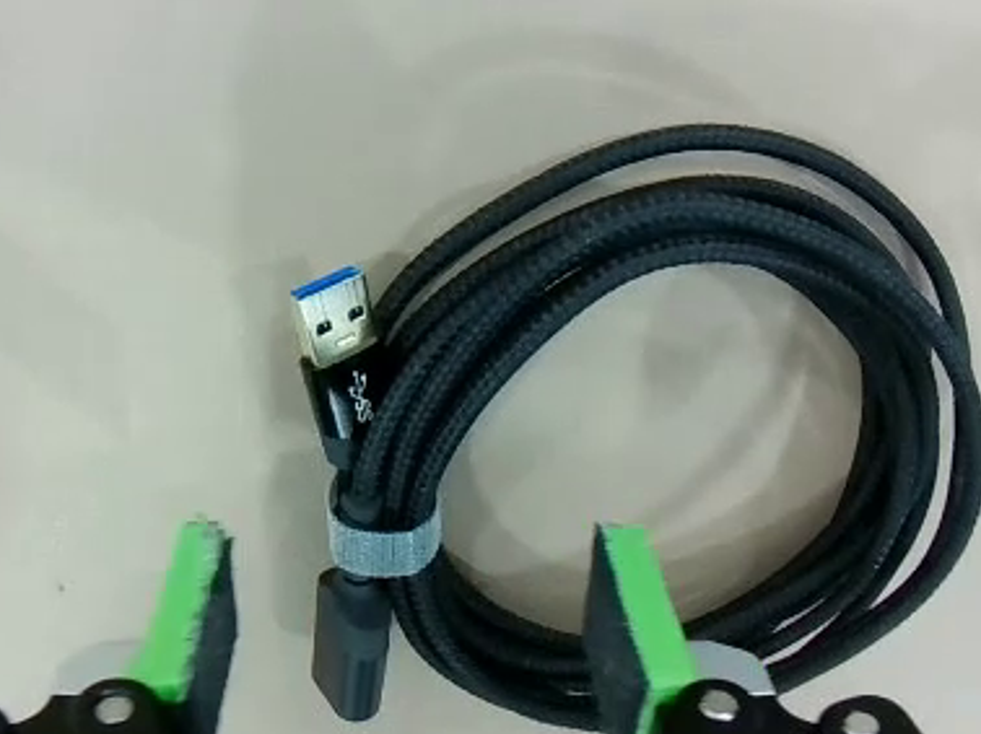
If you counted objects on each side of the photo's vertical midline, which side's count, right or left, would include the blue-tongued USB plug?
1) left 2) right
1
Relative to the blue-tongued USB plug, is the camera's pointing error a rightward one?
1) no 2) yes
2
